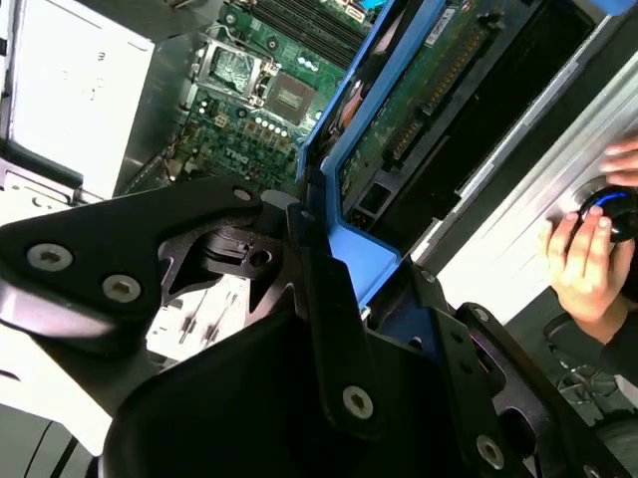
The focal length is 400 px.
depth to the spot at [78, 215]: 7.6 cm
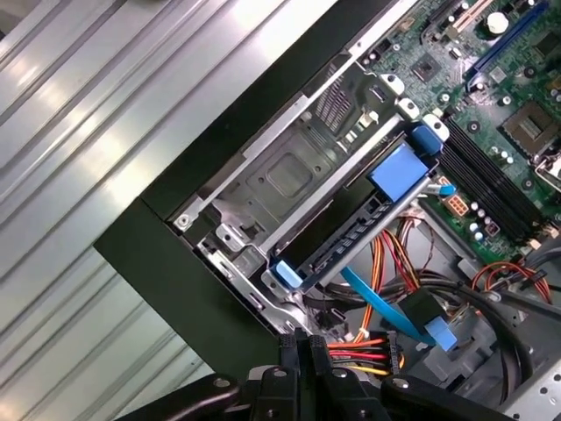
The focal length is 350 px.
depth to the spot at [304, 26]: 34.6 cm
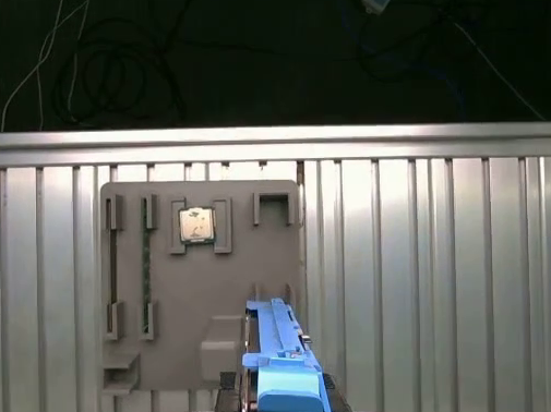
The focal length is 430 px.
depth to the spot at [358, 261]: 46.3 cm
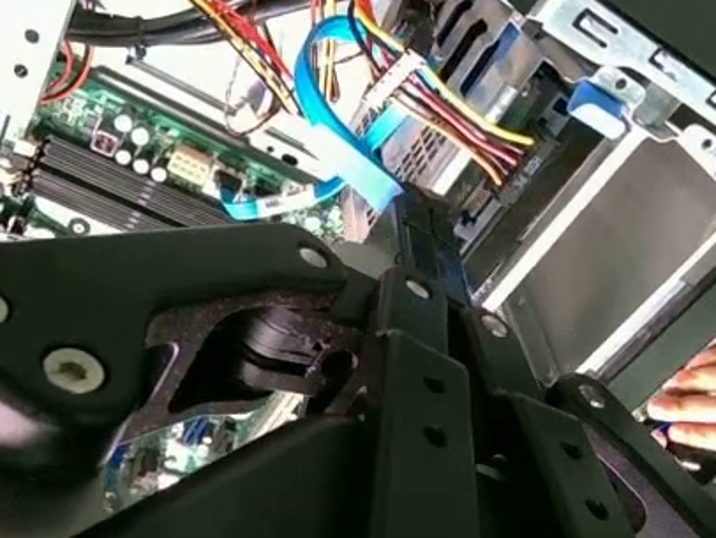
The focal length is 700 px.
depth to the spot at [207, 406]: 10.6 cm
